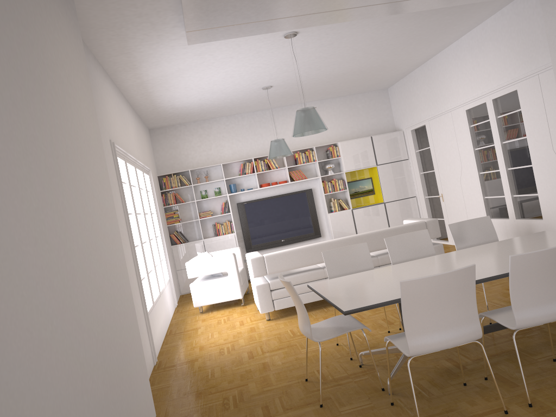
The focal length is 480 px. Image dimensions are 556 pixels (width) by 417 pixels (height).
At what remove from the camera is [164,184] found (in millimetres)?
9866

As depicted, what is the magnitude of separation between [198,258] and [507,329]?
488 cm

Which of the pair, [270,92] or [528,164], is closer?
[528,164]

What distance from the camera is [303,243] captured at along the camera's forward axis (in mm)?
10456

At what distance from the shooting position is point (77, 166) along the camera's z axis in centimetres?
298

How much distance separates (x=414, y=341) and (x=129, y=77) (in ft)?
16.9

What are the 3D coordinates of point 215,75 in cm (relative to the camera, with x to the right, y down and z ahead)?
(-92, -182, 710)

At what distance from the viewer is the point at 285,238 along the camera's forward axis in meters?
10.3

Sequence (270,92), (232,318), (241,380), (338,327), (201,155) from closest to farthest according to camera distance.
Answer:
(338,327)
(241,380)
(232,318)
(270,92)
(201,155)

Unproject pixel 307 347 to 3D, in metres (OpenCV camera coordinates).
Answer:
(0.24, 1.23, 3.98)

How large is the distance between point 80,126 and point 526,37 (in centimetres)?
571

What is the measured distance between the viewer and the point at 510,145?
7.11 m

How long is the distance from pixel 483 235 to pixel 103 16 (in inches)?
170

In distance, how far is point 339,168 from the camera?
10.6 m

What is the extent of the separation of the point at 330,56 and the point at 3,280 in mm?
6384

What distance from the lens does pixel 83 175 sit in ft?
10.1

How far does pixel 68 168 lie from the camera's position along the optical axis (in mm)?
2768

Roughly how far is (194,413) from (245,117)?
7500 mm

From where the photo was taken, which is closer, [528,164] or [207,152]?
[528,164]

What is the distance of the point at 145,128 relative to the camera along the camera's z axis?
9497 mm

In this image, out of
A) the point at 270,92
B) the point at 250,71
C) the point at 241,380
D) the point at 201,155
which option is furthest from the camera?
the point at 201,155

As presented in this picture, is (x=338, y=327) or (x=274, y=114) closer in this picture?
(x=338, y=327)

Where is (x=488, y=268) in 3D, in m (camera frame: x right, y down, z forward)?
(1.56, 0.52, 3.55)
